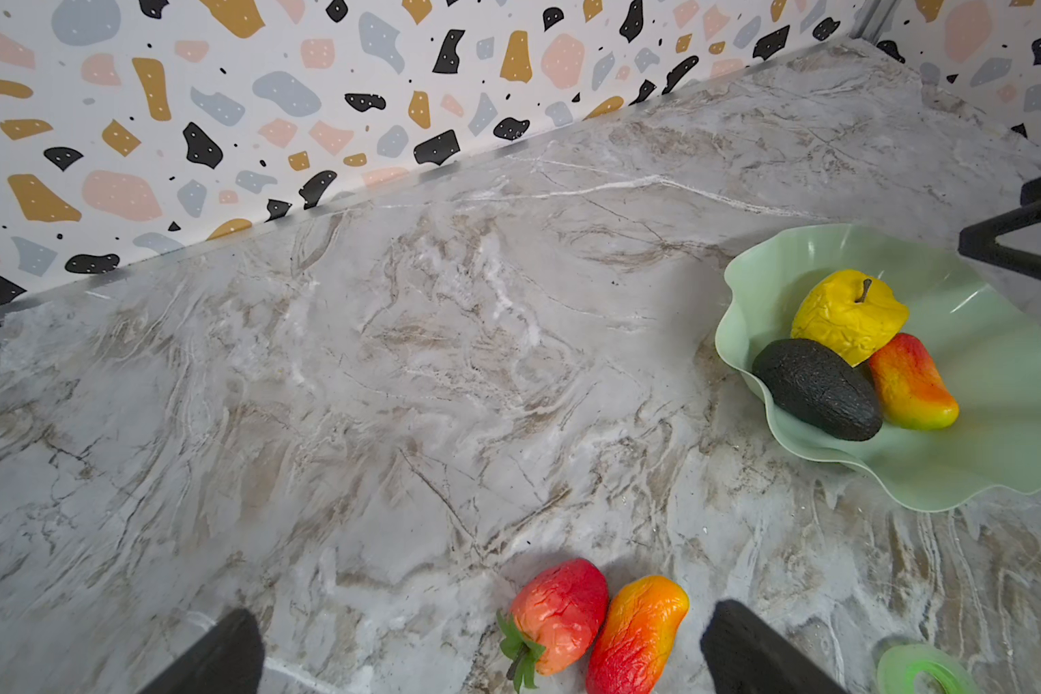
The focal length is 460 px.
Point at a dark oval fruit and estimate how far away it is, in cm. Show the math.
Position in the image: (816, 384)
Edges: (802, 419), (839, 355)
Size in the image = √((839 - 802)² + (419 - 355)²) = 74 px
True size ≈ 5.2 cm
Distance from the camera = focal length × true size / size in the image = 460 × 5.2 / 74 = 32.3 cm
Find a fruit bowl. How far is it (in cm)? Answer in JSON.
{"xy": [993, 353], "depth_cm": 34.5}
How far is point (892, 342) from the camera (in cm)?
36.1
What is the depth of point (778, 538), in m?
0.329
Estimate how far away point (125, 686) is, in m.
0.301
